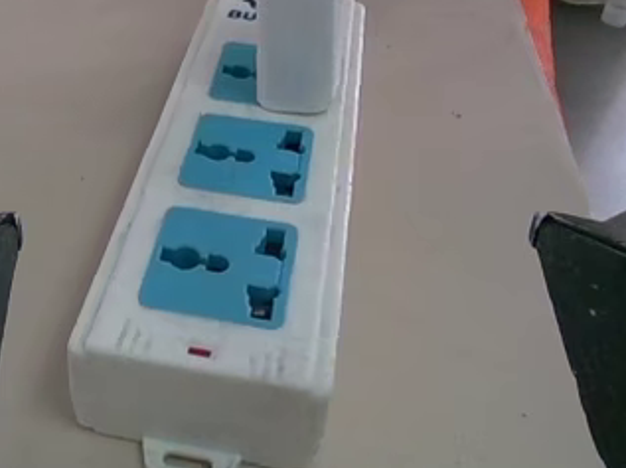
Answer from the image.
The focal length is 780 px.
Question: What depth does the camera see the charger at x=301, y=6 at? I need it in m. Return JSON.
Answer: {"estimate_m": 0.204}

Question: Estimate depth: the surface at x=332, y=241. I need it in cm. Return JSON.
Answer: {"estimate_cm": 18.9}

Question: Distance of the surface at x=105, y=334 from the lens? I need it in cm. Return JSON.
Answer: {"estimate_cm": 16.2}

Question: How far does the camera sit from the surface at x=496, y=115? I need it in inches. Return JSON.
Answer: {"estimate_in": 11.5}

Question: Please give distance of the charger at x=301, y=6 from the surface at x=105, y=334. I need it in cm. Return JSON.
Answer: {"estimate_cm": 10.1}

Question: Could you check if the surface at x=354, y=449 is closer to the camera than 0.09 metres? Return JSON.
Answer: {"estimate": false}

